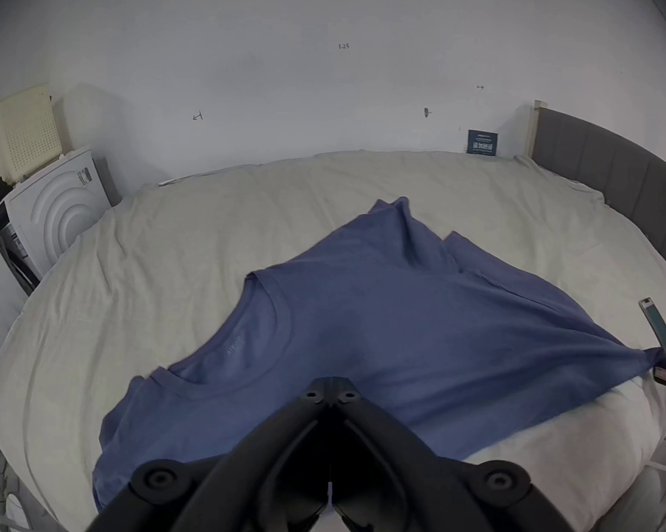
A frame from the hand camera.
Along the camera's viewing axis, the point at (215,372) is 227 mm out.
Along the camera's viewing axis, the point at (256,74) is 755 mm out.
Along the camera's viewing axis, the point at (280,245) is 413 mm out.
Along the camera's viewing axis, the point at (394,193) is 561 mm out.
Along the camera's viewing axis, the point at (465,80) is 769 mm out.
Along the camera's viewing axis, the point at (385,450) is 56 mm out.
